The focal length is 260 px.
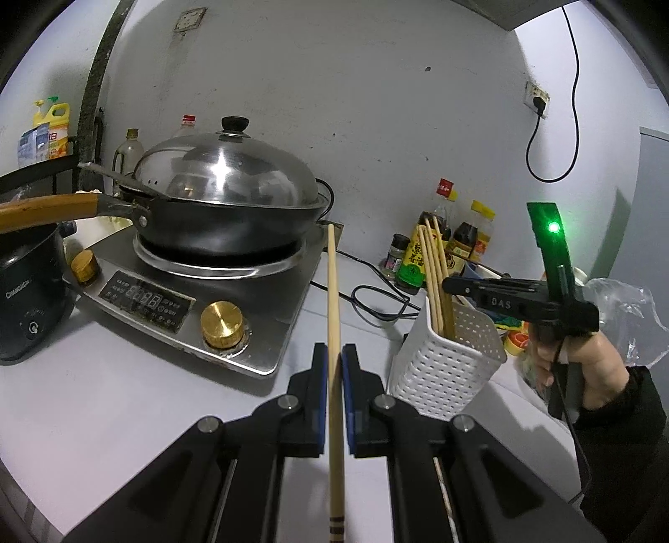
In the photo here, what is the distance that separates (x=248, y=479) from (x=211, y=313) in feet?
0.607

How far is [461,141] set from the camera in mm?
506

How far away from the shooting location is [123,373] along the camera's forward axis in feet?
0.680

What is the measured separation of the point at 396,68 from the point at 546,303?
1.983 feet

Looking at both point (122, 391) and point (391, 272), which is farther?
point (391, 272)

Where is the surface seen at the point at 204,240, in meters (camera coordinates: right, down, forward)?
(-0.135, -0.047, 0.249)

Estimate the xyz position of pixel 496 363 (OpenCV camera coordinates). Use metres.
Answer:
(0.168, 0.080, 0.213)

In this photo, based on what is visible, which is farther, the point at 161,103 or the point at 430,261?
the point at 161,103

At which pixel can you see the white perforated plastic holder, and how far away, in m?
[448, 368], 0.233 m

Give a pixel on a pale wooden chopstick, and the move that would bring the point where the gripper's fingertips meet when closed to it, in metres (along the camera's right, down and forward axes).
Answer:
(333, 292), offset (0.002, -0.030, 0.032)

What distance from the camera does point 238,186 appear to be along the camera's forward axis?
0.831 ft

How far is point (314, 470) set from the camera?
0.193 meters

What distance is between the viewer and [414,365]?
252 mm

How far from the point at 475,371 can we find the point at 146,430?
0.334 metres

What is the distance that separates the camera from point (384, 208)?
0.608 meters

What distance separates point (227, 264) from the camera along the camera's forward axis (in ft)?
0.930

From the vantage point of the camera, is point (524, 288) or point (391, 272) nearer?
point (524, 288)

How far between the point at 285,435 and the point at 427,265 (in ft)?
0.904

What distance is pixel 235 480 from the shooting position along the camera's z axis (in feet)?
0.144
